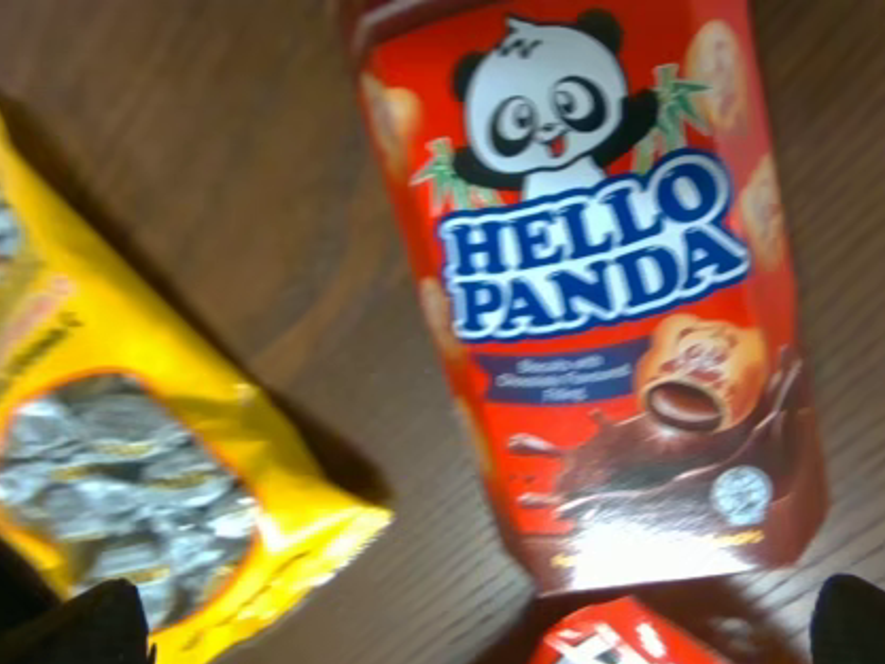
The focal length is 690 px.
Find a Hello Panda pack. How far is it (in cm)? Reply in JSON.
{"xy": [567, 117], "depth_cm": 12.5}
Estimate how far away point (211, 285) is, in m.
0.198
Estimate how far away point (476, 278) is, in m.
0.140
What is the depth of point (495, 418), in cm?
14.9
